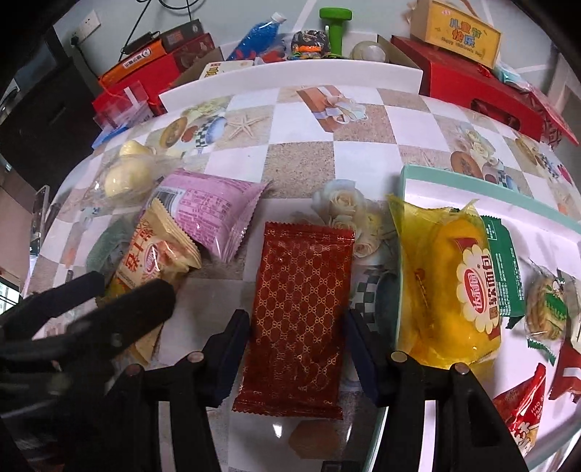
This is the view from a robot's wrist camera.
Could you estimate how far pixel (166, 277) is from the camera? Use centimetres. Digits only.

12.0

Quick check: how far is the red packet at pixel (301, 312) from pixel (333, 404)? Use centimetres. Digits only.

5.4

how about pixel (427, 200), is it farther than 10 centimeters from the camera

Yes.

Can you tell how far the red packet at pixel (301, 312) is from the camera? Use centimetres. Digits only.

11.9

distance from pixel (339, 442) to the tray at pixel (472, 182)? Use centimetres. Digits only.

20.0

